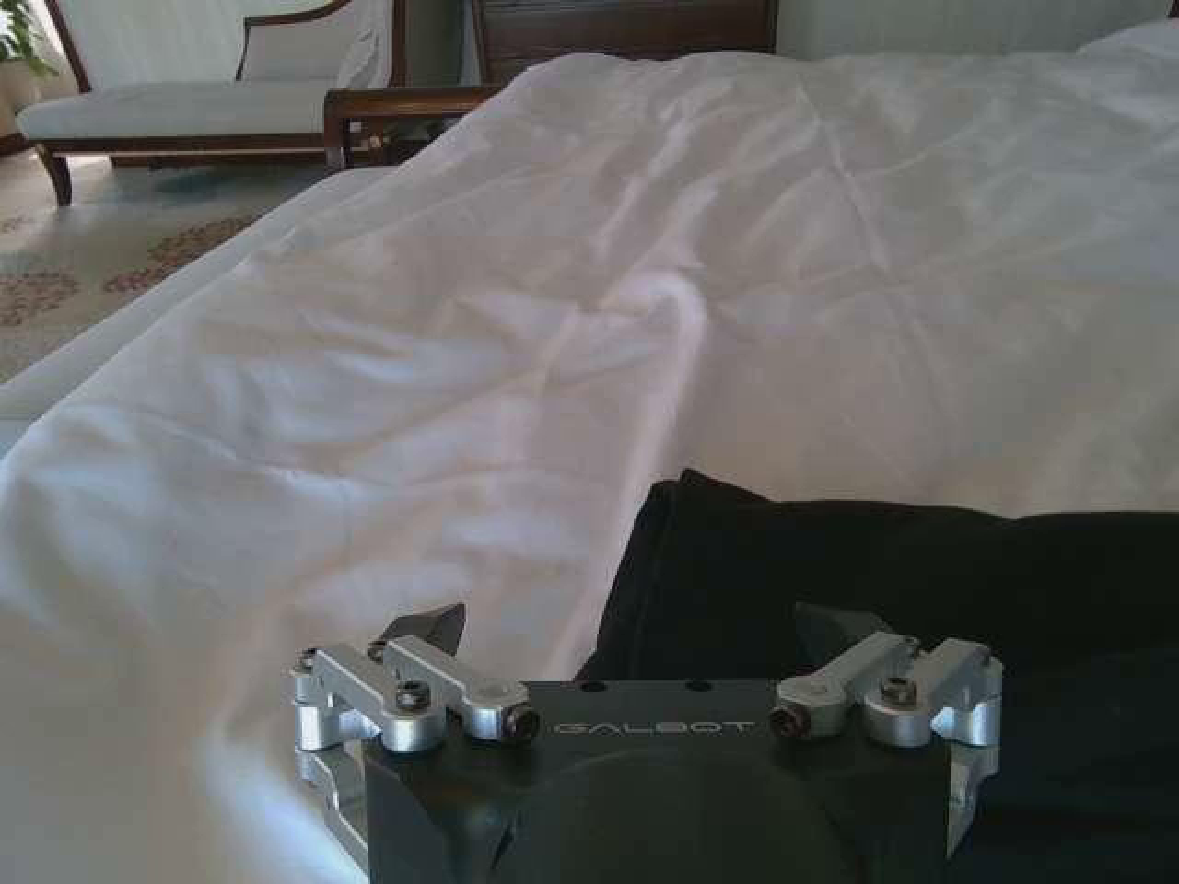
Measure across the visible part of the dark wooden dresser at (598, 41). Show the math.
True span ≈ 112.0 cm
Edges: (478, 41), (774, 41)
Apparent span = 774 - 478 = 296 px
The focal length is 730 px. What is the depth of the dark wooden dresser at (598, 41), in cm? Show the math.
Depth = focal length · true span / apparent span = 730 · 112.0 / 296 = 276.2 cm
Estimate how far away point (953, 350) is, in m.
0.397
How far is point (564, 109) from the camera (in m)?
1.063
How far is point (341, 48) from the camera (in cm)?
307.3
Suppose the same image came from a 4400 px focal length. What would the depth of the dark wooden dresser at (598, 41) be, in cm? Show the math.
Depth = focal length · true span / apparent span = 4400 · 112.0 / 296 = 1664.9 cm
